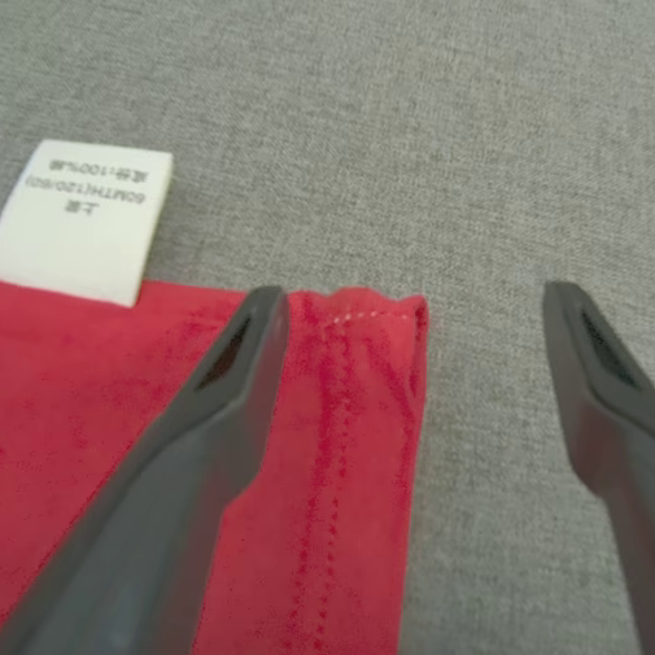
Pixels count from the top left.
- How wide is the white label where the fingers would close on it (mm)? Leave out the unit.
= 29
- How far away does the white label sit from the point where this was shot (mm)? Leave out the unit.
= 122
